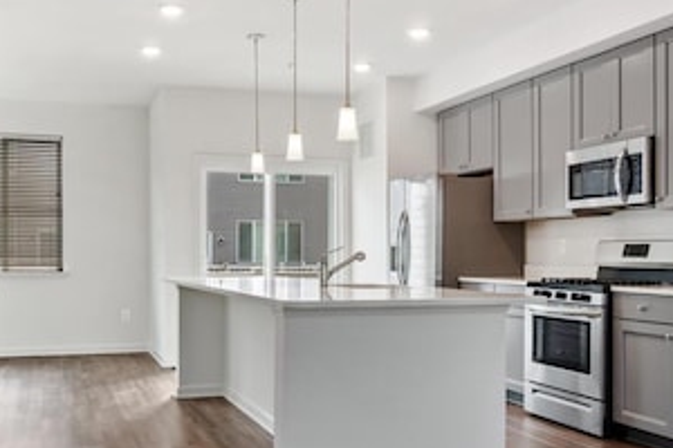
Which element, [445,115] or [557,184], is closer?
[557,184]

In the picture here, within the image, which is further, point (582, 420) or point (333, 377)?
point (582, 420)

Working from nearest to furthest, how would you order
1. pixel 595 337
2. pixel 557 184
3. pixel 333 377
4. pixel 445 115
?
pixel 333 377 < pixel 595 337 < pixel 557 184 < pixel 445 115

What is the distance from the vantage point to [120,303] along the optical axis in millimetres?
7739

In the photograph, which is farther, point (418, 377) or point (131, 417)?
point (131, 417)

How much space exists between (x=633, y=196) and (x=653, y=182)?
0.45ft

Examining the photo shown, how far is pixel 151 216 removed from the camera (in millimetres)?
7668

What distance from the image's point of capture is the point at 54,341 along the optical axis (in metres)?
7.50

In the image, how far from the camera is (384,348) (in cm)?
324

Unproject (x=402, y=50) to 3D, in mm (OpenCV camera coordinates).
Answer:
(482, -1296, 5996)

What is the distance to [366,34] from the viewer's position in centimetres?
558

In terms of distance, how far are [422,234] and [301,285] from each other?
2.11 meters

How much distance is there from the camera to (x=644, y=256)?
4868 mm

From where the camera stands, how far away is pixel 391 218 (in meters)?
6.61

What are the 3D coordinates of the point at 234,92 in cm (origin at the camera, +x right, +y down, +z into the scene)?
(-95, -120, 720)

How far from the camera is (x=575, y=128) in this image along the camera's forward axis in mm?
5134

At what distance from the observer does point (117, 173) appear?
779cm

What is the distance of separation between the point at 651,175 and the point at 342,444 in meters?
2.48

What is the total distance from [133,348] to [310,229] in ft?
7.16

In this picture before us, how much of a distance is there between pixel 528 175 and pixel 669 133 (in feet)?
4.16

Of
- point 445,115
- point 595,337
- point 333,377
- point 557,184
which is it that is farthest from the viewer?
point 445,115

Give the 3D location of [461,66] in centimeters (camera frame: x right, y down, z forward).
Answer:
(94, -120, 616)

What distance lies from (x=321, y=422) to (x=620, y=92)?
286 centimetres
